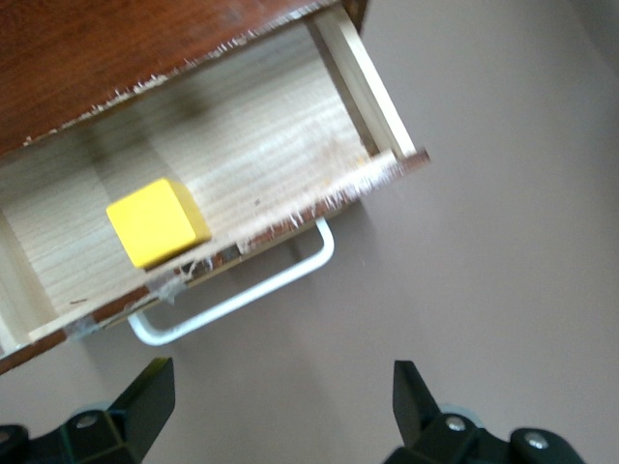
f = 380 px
Sideways adjustment for the white handle at 156,337, in millimeters? Use a full sentence. -> To line the gripper up with the white handle at 156,337, it needs to move 106 mm left.
Sideways adjustment for the drawer at 284,130, in millimeters? Use a full sentence. -> To line the gripper up with the drawer at 284,130, it needs to move 10 mm left.
Sideways adjustment for the yellow block at 158,221, in millimeters? Use a full sentence. -> To line the gripper up with the yellow block at 158,221, it needs to move 97 mm left.
The drawer at 284,130 — how far ahead of the fingertips along the approach axis, in millimeters? Use a full sentence. -> In the gripper's forward direction, the gap from the tips to the drawer at 284,130 measures 167 mm.
